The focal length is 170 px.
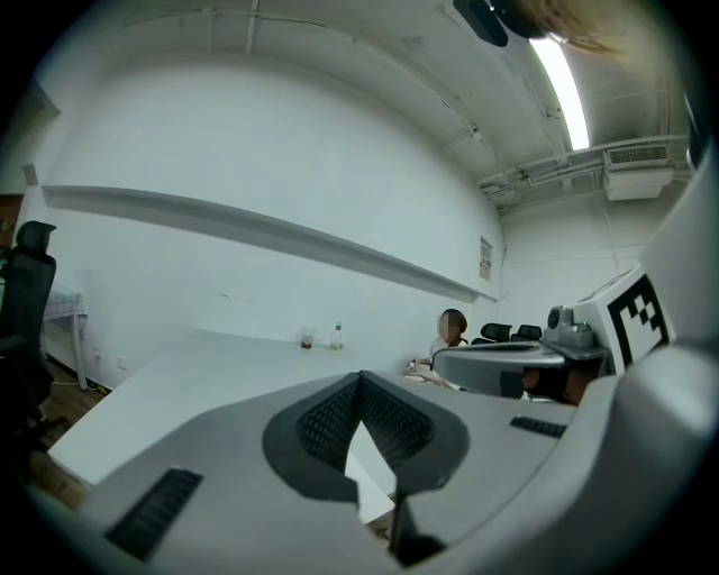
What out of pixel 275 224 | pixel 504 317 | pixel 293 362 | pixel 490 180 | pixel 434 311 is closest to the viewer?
pixel 293 362

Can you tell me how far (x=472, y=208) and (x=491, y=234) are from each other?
26.96 inches

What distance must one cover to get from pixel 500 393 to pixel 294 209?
1.10 meters

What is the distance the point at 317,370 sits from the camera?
2.428ft

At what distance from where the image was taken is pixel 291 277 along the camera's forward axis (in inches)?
41.89

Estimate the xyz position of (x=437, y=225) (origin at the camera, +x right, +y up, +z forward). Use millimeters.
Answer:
(785, 624, 1531)

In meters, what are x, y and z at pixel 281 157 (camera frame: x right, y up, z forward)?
(-0.477, 0.821, 0.862)

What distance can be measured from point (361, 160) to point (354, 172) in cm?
14.8

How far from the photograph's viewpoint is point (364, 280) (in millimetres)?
1311

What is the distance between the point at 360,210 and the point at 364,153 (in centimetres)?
52.6

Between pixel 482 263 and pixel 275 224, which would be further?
pixel 482 263

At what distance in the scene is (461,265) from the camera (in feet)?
5.67

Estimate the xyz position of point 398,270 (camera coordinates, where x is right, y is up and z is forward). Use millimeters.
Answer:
(356, 162, 1469)

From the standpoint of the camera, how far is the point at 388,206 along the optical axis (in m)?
1.24

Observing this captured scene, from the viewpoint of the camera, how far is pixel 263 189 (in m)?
0.83

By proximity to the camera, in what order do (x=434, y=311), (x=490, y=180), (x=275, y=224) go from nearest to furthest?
(x=275, y=224), (x=434, y=311), (x=490, y=180)

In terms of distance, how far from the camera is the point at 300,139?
90.6 centimetres

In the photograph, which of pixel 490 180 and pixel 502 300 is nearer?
pixel 490 180

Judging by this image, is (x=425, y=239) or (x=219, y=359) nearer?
(x=219, y=359)

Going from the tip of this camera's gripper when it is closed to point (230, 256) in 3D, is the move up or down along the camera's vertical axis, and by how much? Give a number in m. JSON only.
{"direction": "up", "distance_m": 0.247}

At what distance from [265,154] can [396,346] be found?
1.75 m

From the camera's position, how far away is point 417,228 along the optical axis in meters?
1.39

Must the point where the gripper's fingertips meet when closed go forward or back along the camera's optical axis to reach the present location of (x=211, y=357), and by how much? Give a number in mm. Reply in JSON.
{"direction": "forward", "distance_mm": 451}

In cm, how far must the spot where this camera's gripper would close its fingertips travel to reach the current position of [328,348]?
105.9

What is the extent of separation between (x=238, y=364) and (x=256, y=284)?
0.52 metres

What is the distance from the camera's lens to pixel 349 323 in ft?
4.12

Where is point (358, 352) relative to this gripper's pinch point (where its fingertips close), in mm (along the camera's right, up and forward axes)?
(2, -447, 1181)
